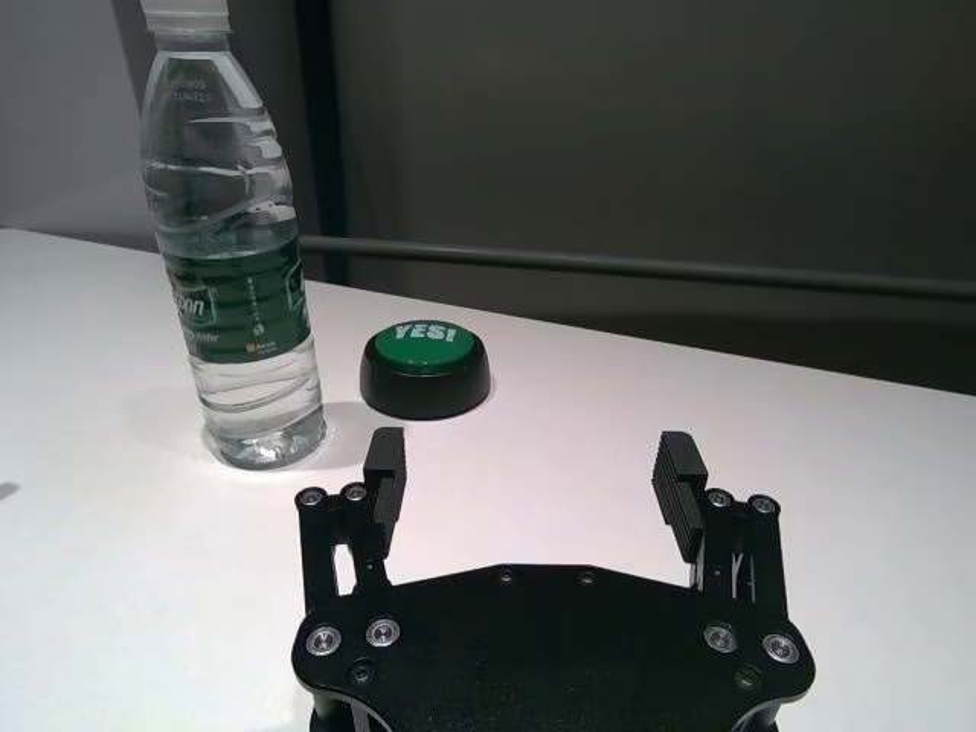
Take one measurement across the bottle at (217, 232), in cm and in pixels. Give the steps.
Real size ≈ 6.1 cm
Endpoints: (158, 243), (294, 218)
Apparent size = √((294 - 158)² + (243 - 218)²) = 138 px
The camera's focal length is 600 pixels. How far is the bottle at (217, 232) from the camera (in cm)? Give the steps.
Distance = focal length × real size / apparent size = 600 × 6.1 / 138 = 26.5 cm
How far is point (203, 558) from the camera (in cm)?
27.6
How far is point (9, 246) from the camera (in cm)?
65.1
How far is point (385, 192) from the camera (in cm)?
95.4
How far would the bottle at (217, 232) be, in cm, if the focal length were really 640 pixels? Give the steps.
Distance = focal length × real size / apparent size = 640 × 6.1 / 138 = 28.3 cm
